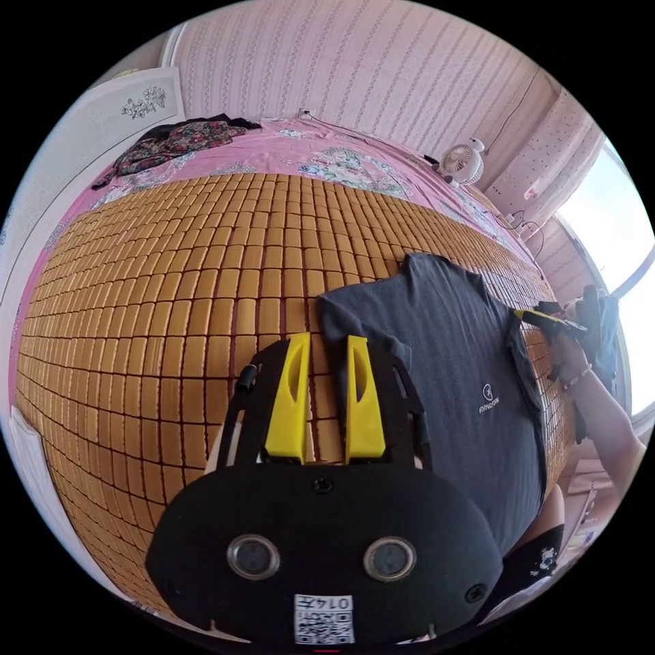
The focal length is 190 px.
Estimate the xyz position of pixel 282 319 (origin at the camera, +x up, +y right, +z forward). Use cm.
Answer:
(1.4, -5.3, 20.3)

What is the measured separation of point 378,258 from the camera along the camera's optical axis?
28.7 cm

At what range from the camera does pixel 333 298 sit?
224 mm

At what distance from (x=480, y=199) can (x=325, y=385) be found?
1589mm

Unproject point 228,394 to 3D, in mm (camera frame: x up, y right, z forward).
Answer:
(-58, -97, 160)

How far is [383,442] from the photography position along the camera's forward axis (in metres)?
0.062

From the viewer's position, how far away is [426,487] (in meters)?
0.043

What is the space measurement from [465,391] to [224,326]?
31.9 centimetres

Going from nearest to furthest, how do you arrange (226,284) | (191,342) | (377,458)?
(377,458) < (191,342) < (226,284)

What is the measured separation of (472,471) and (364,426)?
0.856 ft

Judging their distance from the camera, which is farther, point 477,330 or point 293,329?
point 477,330

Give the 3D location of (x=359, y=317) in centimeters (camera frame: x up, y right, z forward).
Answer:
(1.8, 3.3, 22.3)

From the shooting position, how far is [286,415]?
0.232 feet

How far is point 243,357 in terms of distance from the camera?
0.581ft

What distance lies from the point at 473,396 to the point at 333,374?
0.698 ft

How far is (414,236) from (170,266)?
17.30 inches

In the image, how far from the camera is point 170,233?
0.217 m

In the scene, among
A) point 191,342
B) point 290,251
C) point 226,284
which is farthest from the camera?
point 290,251

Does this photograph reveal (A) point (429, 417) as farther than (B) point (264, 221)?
No

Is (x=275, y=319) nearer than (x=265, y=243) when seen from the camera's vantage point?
Yes

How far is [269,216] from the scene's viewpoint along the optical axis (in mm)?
273

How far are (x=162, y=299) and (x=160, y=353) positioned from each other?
2.71 inches

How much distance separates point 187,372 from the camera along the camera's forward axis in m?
0.156
